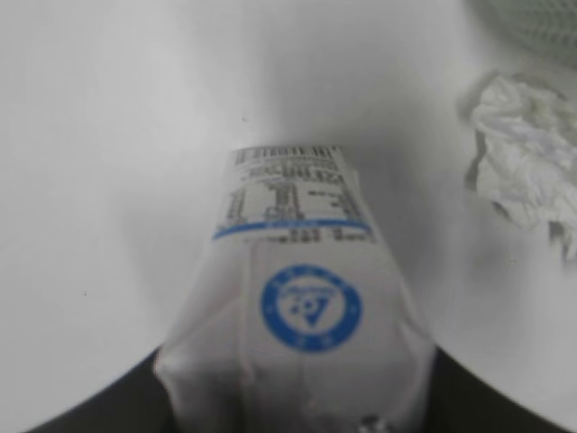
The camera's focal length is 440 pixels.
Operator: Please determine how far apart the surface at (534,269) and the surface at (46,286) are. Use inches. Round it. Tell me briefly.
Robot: Measured point to point, the surface at (534,269) and the surface at (46,286) are 8 in apart.
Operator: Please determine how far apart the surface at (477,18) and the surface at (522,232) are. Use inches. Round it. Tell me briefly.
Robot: Measured point to point, the surface at (477,18) and the surface at (522,232) are 3 in apart.
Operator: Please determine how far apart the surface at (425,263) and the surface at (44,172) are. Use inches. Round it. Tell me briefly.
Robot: Measured point to point, the surface at (425,263) and the surface at (44,172) are 6 in apart.
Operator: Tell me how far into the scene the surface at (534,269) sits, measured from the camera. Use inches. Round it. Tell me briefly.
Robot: The camera sees the surface at (534,269) at a depth of 7 in.
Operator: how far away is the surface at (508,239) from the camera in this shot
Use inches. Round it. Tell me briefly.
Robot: Measured from the camera, the surface at (508,239) is 7 in away.
